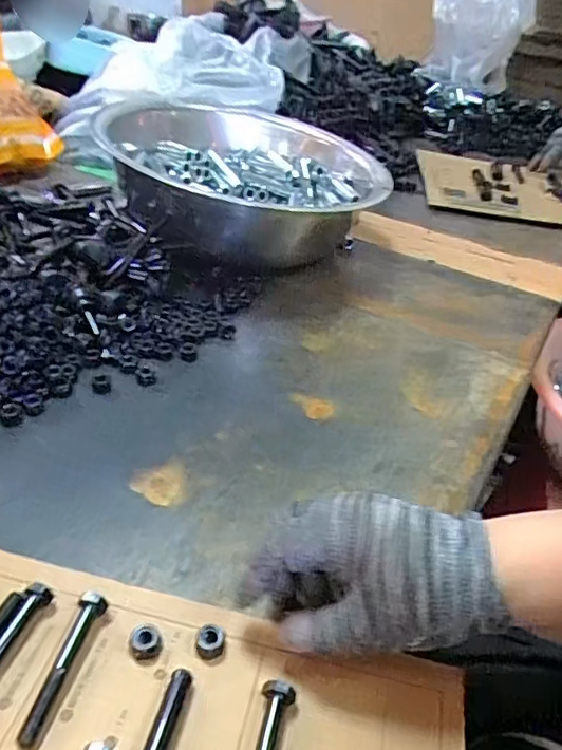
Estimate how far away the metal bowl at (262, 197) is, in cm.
76.5
